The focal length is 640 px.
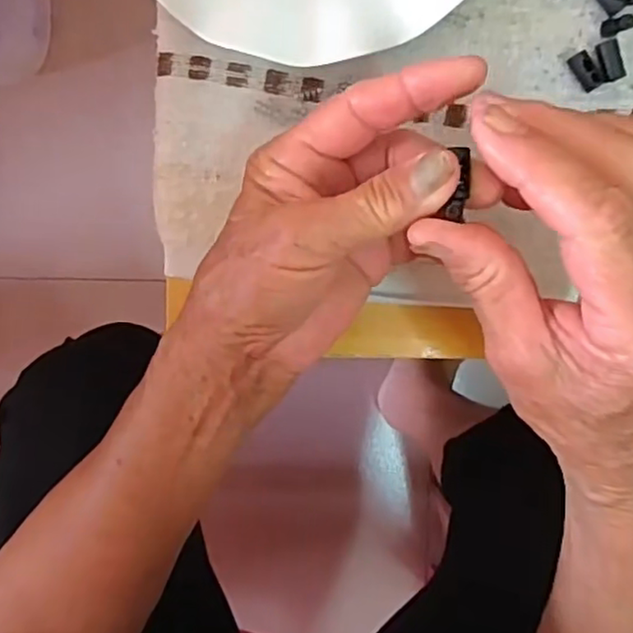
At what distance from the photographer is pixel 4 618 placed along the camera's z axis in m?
0.301

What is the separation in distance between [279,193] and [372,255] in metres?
0.061

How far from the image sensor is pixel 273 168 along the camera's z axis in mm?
252

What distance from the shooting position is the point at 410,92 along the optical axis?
0.234m

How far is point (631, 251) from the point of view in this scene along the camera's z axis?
19.7 cm

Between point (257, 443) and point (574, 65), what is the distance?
0.731 m

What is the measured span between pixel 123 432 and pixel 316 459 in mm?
672

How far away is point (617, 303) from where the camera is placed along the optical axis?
202 millimetres

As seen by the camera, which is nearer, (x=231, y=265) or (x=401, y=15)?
(x=231, y=265)

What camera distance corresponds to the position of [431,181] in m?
0.227

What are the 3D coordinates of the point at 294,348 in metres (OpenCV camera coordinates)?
(-0.010, 0.013, 0.269)

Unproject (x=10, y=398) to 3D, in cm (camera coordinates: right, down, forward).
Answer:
(-18.2, 4.9, 36.8)

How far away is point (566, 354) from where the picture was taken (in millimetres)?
228

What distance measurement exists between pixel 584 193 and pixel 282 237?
9.7cm

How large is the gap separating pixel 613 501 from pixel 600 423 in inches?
1.83

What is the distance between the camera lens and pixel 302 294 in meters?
0.240

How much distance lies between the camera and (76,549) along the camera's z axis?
290 mm

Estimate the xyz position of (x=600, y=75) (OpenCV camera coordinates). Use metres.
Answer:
(0.127, -0.110, 0.304)

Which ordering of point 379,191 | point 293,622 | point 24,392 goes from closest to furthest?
point 379,191
point 24,392
point 293,622

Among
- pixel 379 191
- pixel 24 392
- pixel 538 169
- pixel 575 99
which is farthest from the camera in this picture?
pixel 24 392

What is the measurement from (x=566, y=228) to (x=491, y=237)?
33mm

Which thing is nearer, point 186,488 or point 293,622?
point 186,488

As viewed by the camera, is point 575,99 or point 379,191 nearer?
point 379,191
